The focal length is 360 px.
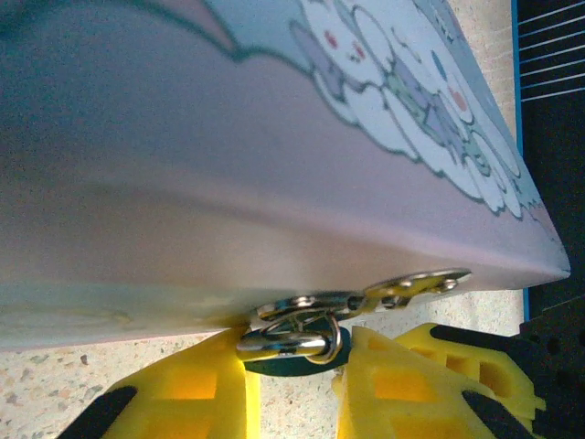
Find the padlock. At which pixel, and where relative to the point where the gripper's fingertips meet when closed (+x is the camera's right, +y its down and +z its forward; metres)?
(292, 365), offset (-0.001, -0.001, -0.013)

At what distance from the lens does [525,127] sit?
1.767 feet

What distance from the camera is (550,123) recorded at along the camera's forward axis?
0.516 m

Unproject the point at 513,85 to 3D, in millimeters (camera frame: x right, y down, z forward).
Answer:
(299, -181, 476)

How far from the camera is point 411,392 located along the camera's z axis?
70 millimetres

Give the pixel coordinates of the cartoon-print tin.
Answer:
(274, 137)

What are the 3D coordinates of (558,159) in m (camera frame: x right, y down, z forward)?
(0.391, -0.087, 0.517)

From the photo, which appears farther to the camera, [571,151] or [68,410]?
[571,151]

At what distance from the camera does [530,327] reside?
5.99 inches

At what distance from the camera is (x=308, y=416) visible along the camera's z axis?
7.78 inches

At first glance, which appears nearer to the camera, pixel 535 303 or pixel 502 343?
pixel 502 343

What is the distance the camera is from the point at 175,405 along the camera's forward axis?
58mm

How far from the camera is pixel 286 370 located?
8.1 centimetres

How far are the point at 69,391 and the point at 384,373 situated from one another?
106 millimetres

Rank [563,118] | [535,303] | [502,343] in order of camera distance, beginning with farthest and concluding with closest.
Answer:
[535,303]
[563,118]
[502,343]

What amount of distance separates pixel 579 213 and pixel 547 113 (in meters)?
0.153

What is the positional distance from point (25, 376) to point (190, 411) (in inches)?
3.31

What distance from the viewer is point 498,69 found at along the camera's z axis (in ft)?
1.419
